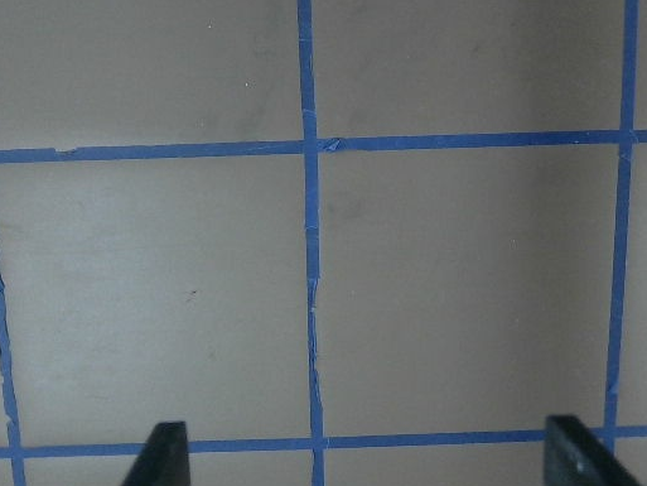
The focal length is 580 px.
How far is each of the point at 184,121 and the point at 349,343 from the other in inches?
8.39

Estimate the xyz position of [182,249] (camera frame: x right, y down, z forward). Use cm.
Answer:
(-10.8, 0.5, 44.8)

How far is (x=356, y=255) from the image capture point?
45.1 cm

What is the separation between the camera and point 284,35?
0.42m

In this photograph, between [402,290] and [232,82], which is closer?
[232,82]

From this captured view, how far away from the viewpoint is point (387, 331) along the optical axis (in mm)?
464

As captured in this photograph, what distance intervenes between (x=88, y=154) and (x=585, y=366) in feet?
1.38

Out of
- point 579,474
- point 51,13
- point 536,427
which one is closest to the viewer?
point 579,474

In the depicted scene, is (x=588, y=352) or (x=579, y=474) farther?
(x=588, y=352)

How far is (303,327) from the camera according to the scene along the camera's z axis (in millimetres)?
462

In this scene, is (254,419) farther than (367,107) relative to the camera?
Yes

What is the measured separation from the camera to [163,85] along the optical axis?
0.42 m

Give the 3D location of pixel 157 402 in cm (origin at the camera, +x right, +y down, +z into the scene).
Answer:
(-13.3, 12.7, 47.4)

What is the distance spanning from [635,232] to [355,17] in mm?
270

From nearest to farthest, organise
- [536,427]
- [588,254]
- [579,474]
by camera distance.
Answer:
[579,474] < [588,254] < [536,427]

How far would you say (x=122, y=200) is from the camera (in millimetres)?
440

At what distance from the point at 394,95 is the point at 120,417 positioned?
13.12 inches

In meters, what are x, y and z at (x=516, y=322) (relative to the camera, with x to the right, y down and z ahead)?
(0.152, 0.063, 0.463)

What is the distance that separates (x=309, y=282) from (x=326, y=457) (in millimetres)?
149

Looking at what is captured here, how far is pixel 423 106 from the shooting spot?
0.43 meters

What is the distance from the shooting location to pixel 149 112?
427mm

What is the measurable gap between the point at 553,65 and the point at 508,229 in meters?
0.12

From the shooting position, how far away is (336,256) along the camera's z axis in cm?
45.1
